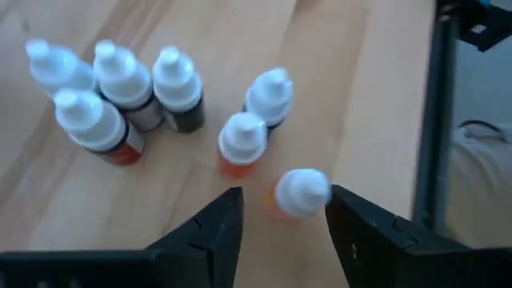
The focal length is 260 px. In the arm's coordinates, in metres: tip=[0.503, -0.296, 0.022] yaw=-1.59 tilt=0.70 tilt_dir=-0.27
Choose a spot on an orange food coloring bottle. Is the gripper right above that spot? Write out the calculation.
Orange food coloring bottle: pixel (300, 194)
Spot straight below the gripper: (282, 192)
Error right in the picture ≈ 0.002 m
Error up in the picture ≈ -0.003 m
Picture right, in the arm's axes = (cos(yaw), sin(yaw)) = (cos(-1.59), sin(-1.59)) = (-0.019, -1.000)
Picture up, in the arm's axes = (-sin(yaw), cos(yaw)) = (1.000, -0.019)
Move = error right × picture right + error up × picture up = 0.002 × (-0.019, -1.000) + (-0.003) × (1.000, -0.019) = (-0.003, -0.002) m
Target = tip + move = (0.503, -0.296) + (-0.003, -0.002) = (0.500, -0.298) m
Distance to move = √((-0.003)² + (-0.002)²) = 0.004 m
Lined up (within 0.02 m)? 0.004 < 0.02, so yes
